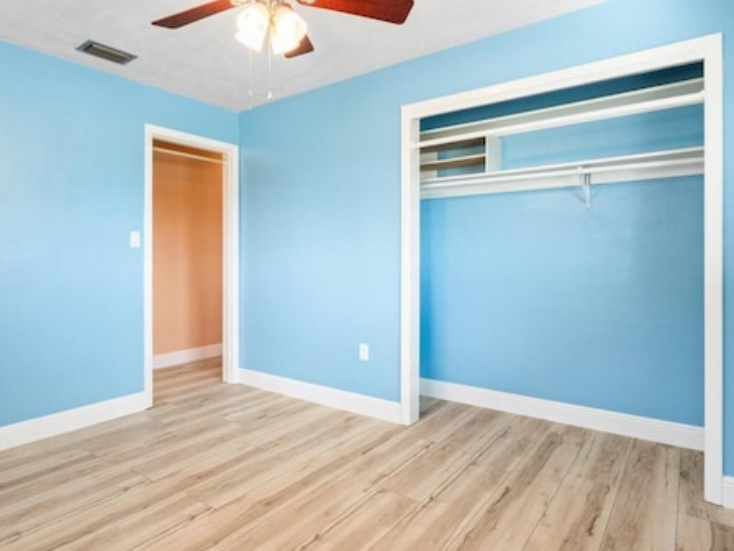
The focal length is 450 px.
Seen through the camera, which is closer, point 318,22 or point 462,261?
point 318,22

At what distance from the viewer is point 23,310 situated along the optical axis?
272 cm

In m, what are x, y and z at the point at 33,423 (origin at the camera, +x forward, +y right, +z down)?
(2.78, -2.17, 0.96)

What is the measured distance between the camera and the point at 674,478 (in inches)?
102

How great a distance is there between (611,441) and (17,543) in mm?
3241

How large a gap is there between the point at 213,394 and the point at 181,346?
1.32 metres

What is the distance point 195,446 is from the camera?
2779 mm

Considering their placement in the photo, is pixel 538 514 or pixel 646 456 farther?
pixel 646 456

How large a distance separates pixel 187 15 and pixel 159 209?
10.6 ft

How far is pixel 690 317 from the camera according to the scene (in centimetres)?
294

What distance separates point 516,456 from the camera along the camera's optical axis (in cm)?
281

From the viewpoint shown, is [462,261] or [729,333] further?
[462,261]

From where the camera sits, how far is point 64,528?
1.92 metres

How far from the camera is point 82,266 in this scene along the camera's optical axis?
302 centimetres

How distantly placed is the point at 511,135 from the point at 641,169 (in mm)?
876

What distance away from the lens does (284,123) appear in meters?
3.84

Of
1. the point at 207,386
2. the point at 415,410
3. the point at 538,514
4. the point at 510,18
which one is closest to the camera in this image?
the point at 538,514

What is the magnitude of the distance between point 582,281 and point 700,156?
0.99 meters

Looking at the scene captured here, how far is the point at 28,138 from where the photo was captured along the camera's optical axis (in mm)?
2702

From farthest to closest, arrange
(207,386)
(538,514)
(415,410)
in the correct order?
(207,386) > (415,410) > (538,514)

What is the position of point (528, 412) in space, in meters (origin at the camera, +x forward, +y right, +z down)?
(3.48, 1.16, 0.99)

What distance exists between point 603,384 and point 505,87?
6.77 feet

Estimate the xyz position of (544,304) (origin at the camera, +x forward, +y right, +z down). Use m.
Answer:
(3.41, 1.27, 0.20)
